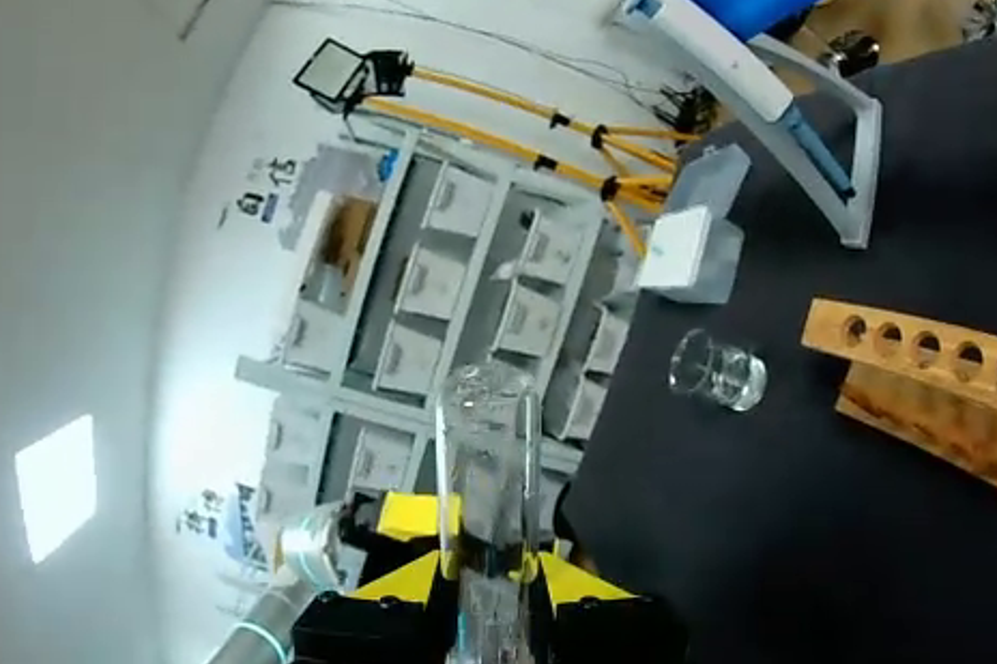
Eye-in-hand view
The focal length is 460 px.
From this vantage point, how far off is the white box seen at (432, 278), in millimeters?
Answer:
1771
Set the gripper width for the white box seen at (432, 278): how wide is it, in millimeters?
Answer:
244
